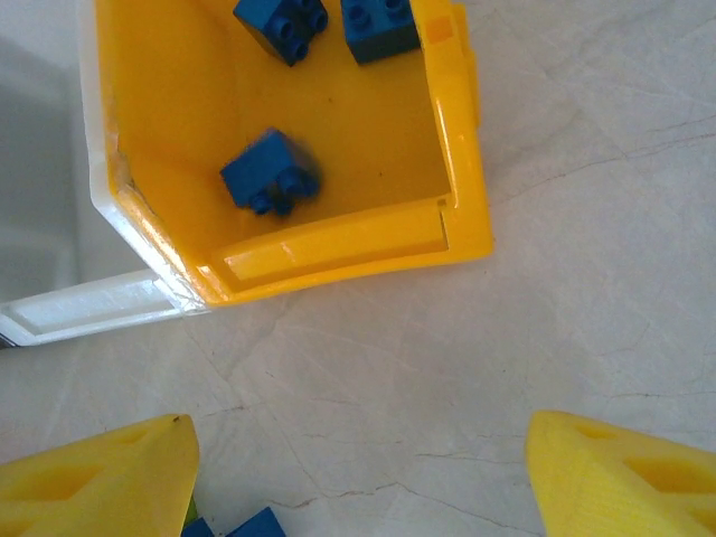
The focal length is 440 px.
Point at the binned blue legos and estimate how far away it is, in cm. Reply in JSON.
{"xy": [270, 172], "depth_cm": 18.0}
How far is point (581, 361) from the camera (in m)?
0.169
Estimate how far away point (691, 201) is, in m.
0.161
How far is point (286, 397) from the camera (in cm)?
21.0
